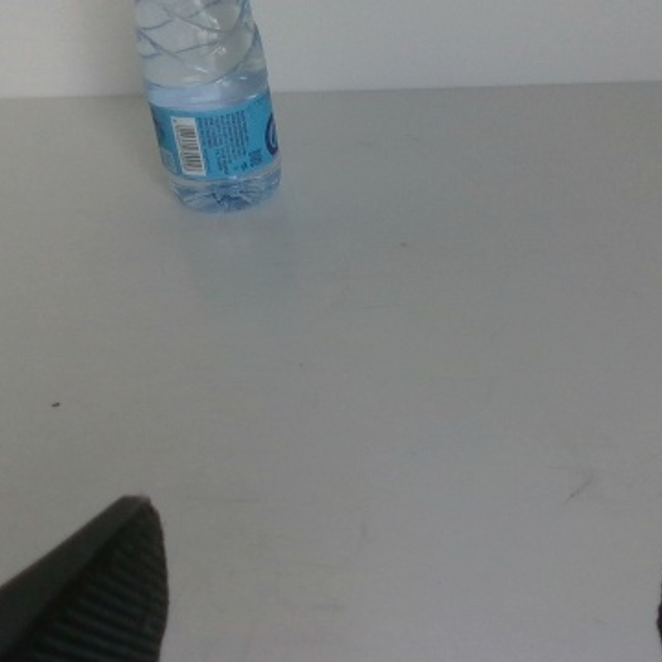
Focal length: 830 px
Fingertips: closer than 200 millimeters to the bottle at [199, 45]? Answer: No
